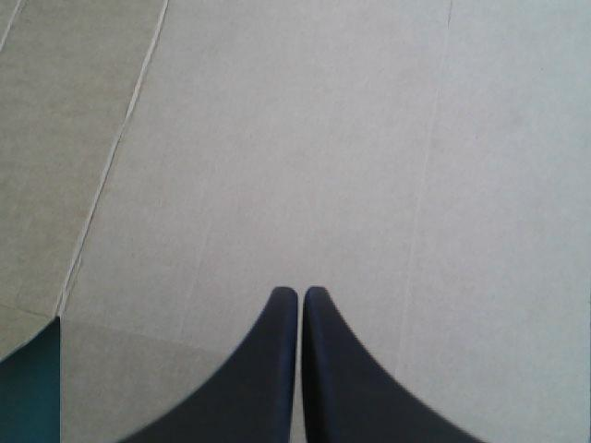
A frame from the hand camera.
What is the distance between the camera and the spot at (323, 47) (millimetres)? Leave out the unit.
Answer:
295
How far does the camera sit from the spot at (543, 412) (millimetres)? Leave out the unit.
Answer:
237
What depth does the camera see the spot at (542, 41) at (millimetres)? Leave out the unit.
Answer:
295
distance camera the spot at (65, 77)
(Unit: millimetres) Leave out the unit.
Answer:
291
